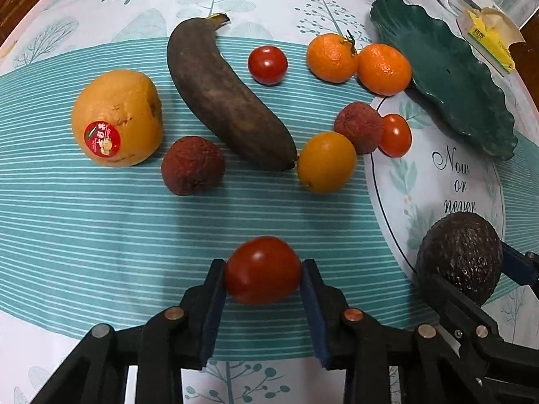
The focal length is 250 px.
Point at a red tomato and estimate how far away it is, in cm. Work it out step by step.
Position in the image: (262, 275)
Endpoints: (226, 274), (300, 266)
Span in the image = √((300 - 226)² + (274 - 266)²) = 74 px
Real span ≈ 3.4 cm
Distance from the camera = focal length · real span / span in the image = 250 · 3.4 / 74 = 11.5 cm
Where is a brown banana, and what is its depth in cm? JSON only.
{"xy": [227, 95], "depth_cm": 12.2}
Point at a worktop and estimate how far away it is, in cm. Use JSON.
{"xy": [58, 233], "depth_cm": 11.9}
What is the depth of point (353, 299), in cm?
13.4
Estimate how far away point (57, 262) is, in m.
0.114
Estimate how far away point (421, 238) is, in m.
0.151
